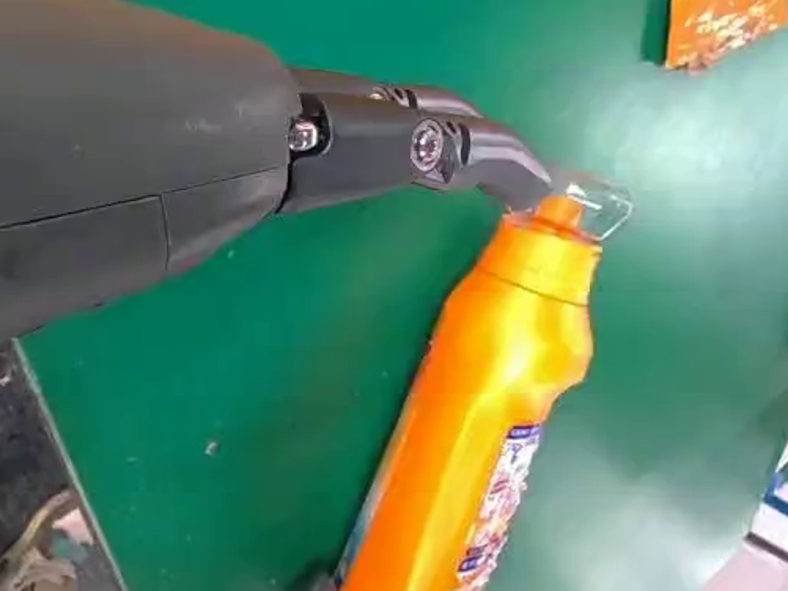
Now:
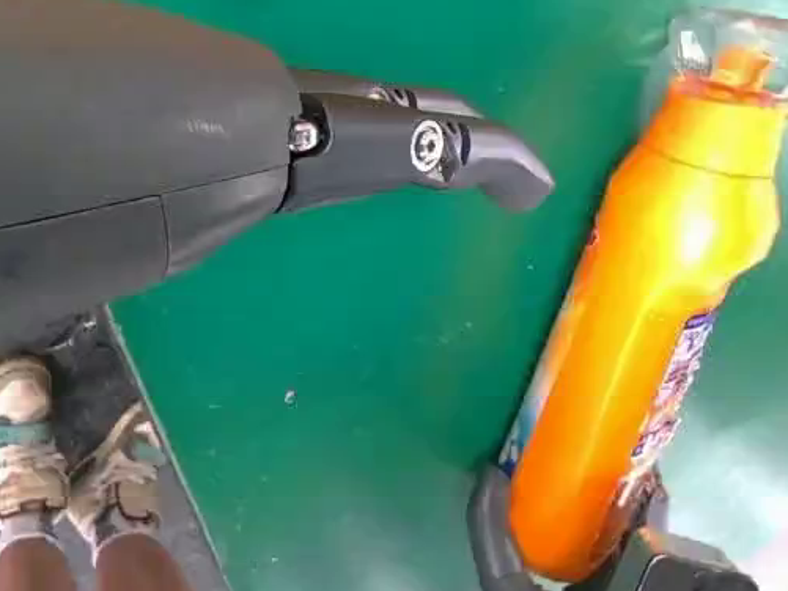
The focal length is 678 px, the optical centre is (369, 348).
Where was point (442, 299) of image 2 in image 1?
[357, 349]
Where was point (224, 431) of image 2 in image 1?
[144, 486]
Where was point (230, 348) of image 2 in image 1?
[149, 399]
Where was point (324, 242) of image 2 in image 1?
[240, 293]
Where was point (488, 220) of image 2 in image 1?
[395, 273]
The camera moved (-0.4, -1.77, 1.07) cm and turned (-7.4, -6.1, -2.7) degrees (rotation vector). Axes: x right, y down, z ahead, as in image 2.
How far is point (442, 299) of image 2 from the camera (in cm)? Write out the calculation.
Same point in image 1: (357, 349)
Lens distortion: small
With the camera's turn undone = (357, 349) rotated by (7.4, 6.1, 2.7) degrees = (432, 262)
Shift in y = 262 - 299 = -37 px
Pixels from centre = 262 - 348 = -86 px
Depth = (focal length · move down - pixels from centre · move ahead) / shift = (678 · (-1.77) - (-86) · 1.07) / (-37) = (-1200.06 - (-92.02)) / (-37) = -1108.04 / (-37) = 29.9 cm
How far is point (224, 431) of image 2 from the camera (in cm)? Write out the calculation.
Same point in image 1: (144, 486)
Lens distortion: small
With the camera's turn undone = (144, 486) rotated by (7.4, 6.1, 2.7) degrees = (221, 385)
Shift in y = 385 - 431 = -46 px
Pixels from centre = 385 - 348 = 37 px
Depth = (focal length · move down - pixels from centre · move ahead) / shift = (678 · (-1.77) - 37 · 1.07) / (-46) = (-1200.06 - 39.59) / (-46) = -1239.65 / (-46) = 26.9 cm
